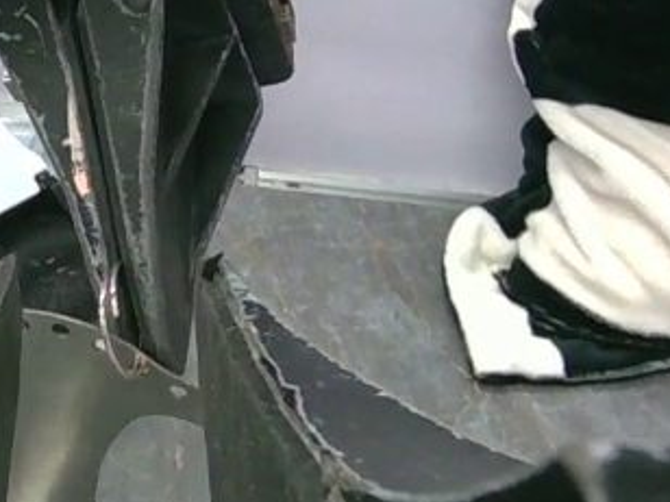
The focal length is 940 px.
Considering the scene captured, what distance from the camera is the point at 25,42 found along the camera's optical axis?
0.607 feet

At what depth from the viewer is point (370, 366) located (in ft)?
1.983

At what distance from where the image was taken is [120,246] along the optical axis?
0.193 metres

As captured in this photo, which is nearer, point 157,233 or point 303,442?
point 303,442

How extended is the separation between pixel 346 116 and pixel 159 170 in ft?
1.858

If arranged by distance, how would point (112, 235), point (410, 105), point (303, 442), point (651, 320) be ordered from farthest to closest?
point (410, 105) → point (651, 320) → point (112, 235) → point (303, 442)

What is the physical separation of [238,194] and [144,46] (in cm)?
52.2

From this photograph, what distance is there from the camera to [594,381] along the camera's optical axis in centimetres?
63.1

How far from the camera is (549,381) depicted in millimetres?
620

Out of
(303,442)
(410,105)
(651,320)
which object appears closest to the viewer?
(303,442)

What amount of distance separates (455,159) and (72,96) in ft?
1.985

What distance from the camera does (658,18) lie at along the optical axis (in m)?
0.543

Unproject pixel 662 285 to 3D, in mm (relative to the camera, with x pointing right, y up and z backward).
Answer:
(184, -18, -607)

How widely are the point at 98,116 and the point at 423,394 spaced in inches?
17.24

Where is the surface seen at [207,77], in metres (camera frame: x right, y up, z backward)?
(-0.029, 0.040, -0.214)

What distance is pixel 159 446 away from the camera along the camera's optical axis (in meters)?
0.528

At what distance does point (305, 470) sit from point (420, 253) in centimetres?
62.2

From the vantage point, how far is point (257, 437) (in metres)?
0.086

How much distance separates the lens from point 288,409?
8.8 centimetres

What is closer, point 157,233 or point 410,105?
point 157,233

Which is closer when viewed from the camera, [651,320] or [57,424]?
[57,424]

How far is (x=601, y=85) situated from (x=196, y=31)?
1.386 ft

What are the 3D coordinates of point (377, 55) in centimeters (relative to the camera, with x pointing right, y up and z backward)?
(2.9, 14.8, -72.4)
